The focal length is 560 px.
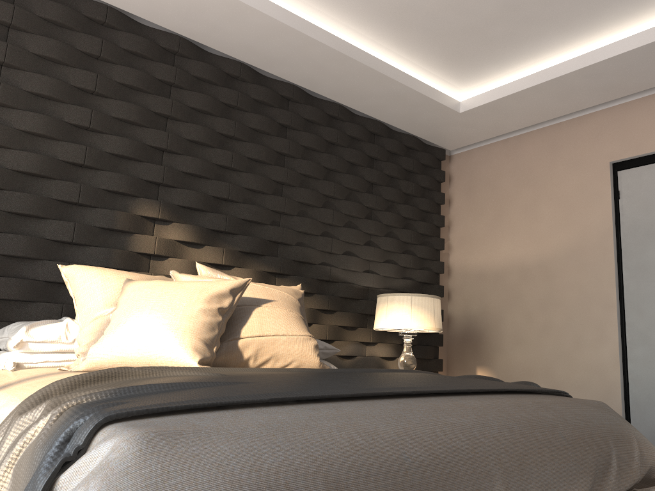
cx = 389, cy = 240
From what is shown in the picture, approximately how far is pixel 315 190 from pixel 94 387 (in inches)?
102

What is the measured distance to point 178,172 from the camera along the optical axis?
3.18m

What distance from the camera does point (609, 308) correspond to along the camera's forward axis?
3.78m

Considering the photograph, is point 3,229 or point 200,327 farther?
point 3,229

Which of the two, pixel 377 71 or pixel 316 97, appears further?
pixel 316 97

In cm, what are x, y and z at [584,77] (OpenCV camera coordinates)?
(125, -104, 361)

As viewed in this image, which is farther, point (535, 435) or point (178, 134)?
point (178, 134)

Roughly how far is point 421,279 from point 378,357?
0.76m

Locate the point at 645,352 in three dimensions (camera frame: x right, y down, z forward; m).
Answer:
(1.64, 0.72, 3.61)

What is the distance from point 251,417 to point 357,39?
2.96 metres

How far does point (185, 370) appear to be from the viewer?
158 cm

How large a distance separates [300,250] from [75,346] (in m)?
1.61

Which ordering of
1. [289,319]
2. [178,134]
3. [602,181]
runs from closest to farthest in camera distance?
[289,319]
[178,134]
[602,181]

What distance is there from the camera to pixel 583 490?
158cm

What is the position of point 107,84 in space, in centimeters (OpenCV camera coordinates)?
(-148, -82, 296)

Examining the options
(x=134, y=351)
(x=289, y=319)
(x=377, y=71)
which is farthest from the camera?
(x=377, y=71)

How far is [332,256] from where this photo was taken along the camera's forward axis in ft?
12.9

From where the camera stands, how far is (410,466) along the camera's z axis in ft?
3.88

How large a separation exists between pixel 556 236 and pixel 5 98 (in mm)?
3450

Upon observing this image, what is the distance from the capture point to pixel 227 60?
3.50 meters

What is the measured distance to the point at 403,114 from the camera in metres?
4.25

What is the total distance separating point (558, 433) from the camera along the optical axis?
5.36 ft

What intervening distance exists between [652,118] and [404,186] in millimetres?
1836
